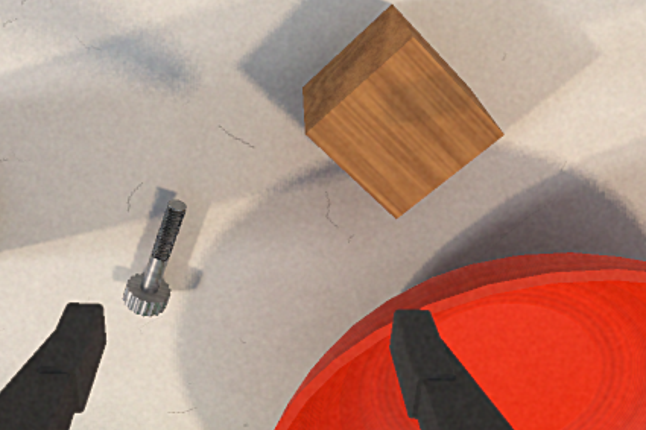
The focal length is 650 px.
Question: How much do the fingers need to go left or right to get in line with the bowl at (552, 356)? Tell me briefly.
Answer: 10.0 cm right.

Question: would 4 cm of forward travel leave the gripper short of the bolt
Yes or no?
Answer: Yes

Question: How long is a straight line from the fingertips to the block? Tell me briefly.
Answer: About 6.6 cm.

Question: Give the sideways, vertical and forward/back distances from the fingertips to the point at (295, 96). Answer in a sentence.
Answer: It needs 1.2 cm right, 1.2 cm up and 8.7 cm forward.

